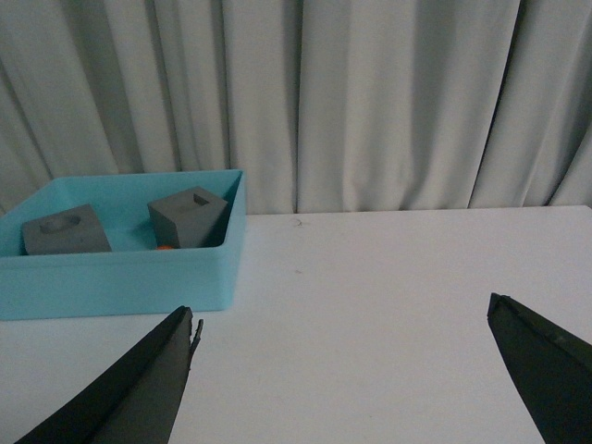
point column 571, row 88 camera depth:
596 millimetres
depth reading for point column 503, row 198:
716 millimetres
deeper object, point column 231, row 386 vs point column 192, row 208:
point column 192, row 208
